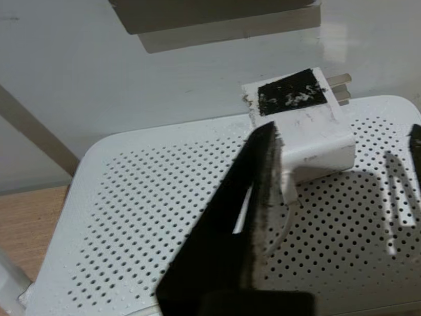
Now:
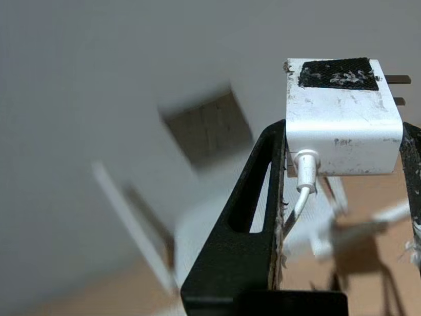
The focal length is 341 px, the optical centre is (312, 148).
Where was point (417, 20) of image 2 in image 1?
out of view
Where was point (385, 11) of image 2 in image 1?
out of view
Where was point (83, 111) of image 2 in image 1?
out of view
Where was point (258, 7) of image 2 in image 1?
out of view
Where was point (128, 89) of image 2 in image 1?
out of view
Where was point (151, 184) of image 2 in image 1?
out of view
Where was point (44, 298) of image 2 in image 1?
out of view
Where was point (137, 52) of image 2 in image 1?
out of view
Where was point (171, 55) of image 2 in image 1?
out of view
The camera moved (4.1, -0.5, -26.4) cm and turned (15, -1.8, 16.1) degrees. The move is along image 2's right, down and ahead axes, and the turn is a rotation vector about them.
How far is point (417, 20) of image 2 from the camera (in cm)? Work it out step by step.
Match in image 1: out of view, so can't triangulate
Depth ≈ 42.5 cm
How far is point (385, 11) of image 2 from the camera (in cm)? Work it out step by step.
Match in image 1: out of view, so can't triangulate
Depth ≈ 40.4 cm
